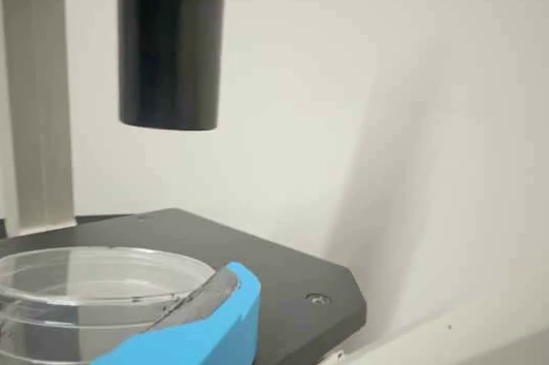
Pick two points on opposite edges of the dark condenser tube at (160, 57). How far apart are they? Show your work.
Physical size ≈ 4.0 cm
Edge pixels: (120, 57), (219, 57)
Size in the image = 219 - 120 = 99 px
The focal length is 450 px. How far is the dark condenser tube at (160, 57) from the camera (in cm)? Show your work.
Distance = focal length × physical size / size in the image = 450 × 4.0 / 99 = 18.2 cm
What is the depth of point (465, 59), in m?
0.28
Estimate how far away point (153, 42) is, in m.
0.18
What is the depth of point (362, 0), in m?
0.34
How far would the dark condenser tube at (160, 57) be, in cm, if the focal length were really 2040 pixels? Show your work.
Distance = focal length × physical size / size in the image = 2040 × 4.0 / 99 = 82.4 cm
